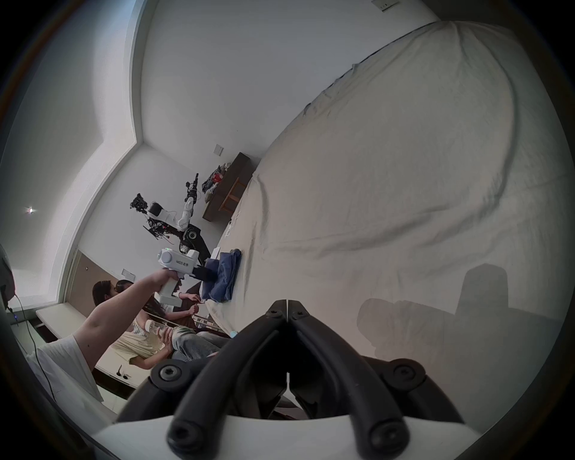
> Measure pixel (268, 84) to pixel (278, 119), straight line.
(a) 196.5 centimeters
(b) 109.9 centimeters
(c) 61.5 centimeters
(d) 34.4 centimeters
(d)
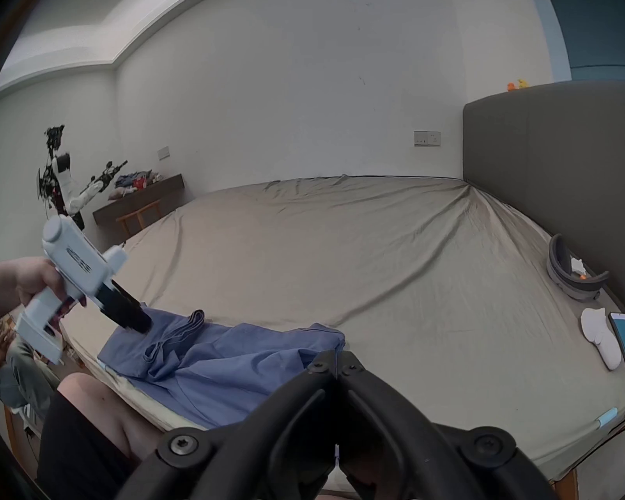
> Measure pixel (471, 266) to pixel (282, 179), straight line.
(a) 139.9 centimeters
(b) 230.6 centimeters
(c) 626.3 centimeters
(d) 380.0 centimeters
(a)
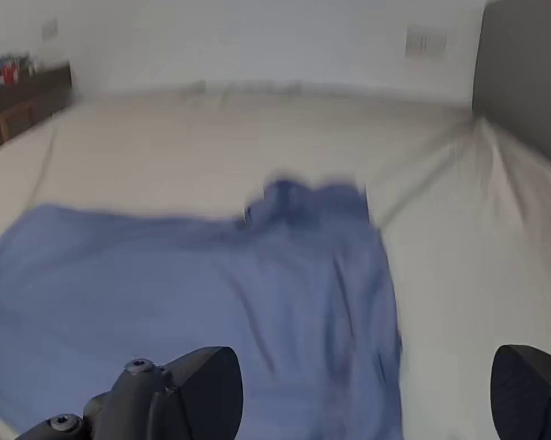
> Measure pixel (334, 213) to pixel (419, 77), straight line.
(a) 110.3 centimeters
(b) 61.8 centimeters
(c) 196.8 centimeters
(a)
